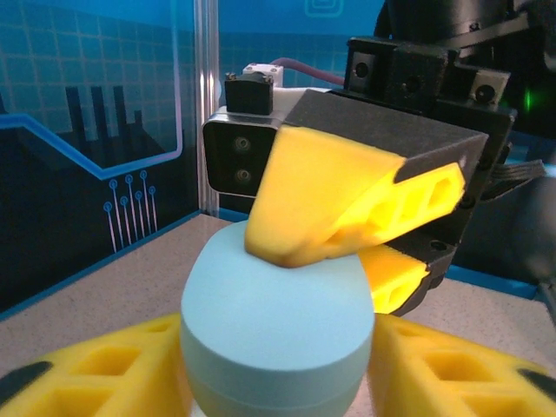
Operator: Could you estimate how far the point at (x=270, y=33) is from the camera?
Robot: Depth: 68.8 cm.
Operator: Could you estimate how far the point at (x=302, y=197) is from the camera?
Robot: Depth: 8.1 cm.
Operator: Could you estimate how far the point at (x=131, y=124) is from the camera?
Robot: Depth: 63.4 cm.
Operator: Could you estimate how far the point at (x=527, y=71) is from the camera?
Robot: Depth: 17.7 cm.
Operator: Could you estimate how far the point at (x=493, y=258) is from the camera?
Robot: Depth: 63.8 cm.
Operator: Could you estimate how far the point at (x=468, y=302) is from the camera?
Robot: Depth: 55.0 cm.
